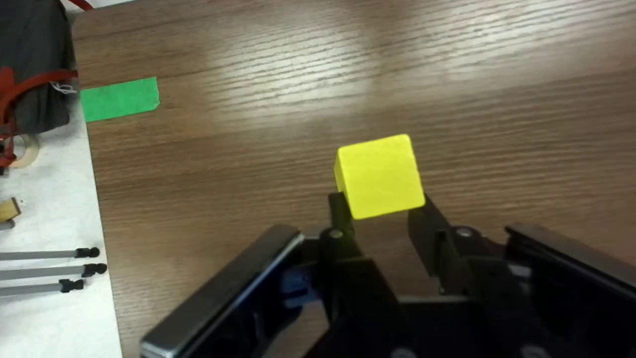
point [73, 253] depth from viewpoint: 99.8 centimeters
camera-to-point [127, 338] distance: 27.8 centimeters
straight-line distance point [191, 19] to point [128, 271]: 19.4 centimeters
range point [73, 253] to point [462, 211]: 108.7 centimeters
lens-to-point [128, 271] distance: 27.6 centimeters
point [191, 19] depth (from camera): 26.7 centimeters
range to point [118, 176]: 27.5 centimeters
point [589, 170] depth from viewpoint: 24.3 centimeters
